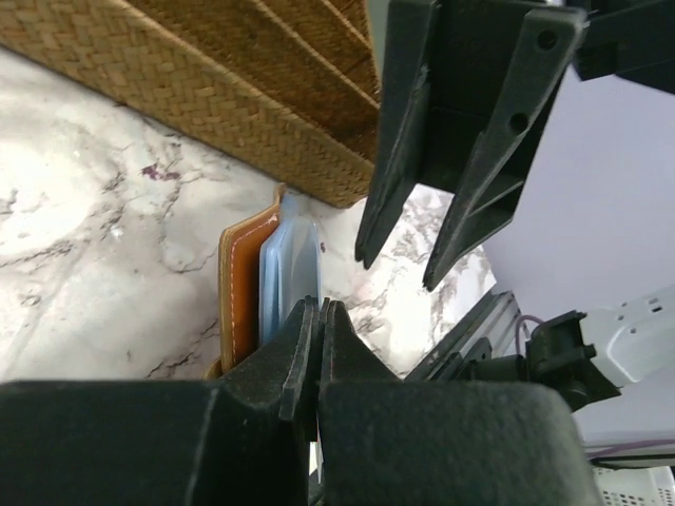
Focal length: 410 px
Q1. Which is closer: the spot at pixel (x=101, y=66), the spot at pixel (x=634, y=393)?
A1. The spot at pixel (x=101, y=66) is nearer.

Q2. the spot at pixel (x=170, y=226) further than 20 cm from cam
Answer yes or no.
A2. yes

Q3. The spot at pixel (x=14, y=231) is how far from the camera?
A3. It's roughly 17.7 cm from the lens.

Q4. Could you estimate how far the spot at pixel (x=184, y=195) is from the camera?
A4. The depth is 25.5 cm.

